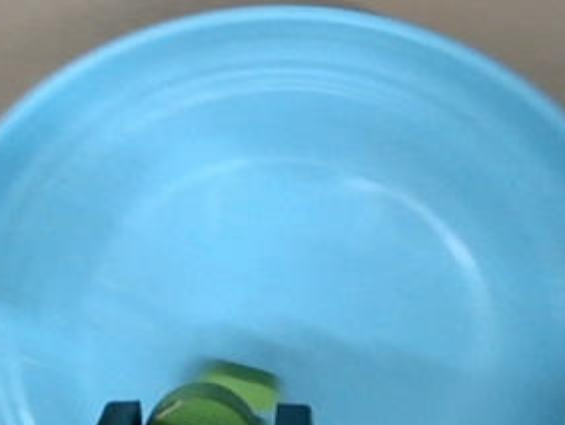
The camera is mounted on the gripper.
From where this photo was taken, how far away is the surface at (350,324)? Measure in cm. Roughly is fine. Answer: 21
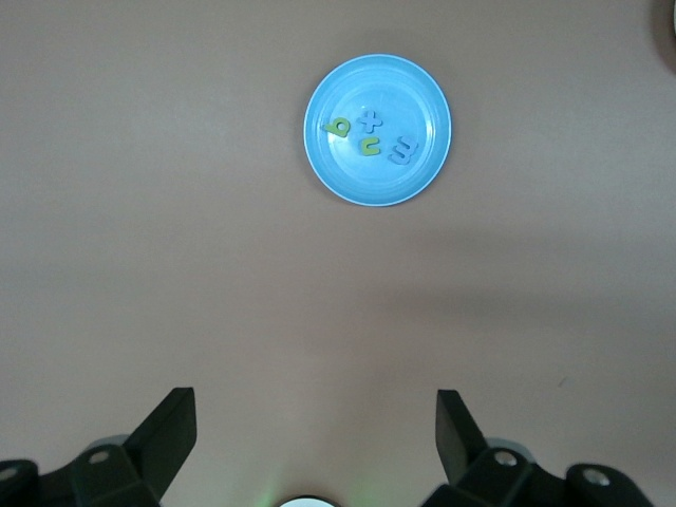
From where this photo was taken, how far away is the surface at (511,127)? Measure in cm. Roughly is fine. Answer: 57
